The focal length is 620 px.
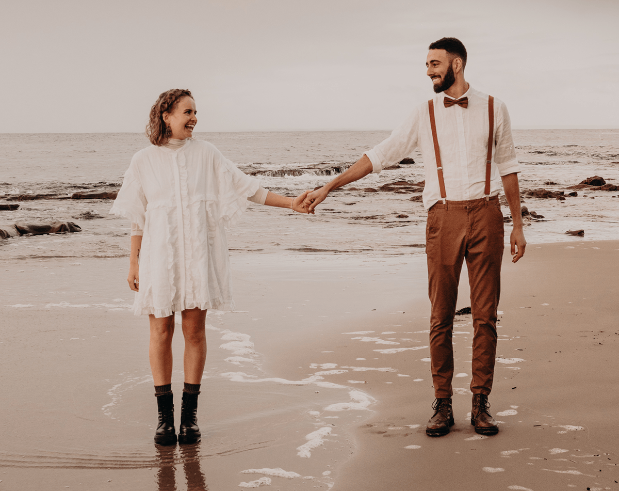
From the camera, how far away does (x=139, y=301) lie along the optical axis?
10.3 ft

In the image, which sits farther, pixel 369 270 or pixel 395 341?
pixel 369 270

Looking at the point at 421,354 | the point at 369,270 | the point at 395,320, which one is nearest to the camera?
the point at 421,354

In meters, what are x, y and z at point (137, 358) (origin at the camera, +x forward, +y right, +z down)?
(4.46, -1.24, 0.81)

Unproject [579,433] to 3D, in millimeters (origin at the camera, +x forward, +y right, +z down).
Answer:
(2971, 1298, 904)

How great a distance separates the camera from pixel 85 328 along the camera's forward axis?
5.18 metres

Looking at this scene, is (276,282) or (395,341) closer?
(395,341)

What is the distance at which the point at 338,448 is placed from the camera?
298 cm

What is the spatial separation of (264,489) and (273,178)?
27.2 m

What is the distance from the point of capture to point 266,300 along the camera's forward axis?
6.18 m

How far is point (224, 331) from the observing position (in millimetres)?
5129

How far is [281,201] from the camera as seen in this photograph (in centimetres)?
355

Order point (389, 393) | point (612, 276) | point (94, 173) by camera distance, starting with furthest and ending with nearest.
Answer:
point (94, 173)
point (612, 276)
point (389, 393)

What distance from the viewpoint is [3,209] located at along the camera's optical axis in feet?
55.7

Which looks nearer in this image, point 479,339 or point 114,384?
point 479,339

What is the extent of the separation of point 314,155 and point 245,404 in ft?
151

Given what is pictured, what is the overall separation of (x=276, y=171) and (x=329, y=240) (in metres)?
20.9

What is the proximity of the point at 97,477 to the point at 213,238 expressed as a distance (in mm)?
1257

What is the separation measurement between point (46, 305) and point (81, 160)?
4042 cm

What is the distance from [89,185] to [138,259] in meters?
24.1

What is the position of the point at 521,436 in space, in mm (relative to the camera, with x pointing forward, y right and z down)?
(3012, 1036, 932)

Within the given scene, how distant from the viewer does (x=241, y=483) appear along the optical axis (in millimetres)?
2689

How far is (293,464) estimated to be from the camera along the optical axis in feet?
9.32
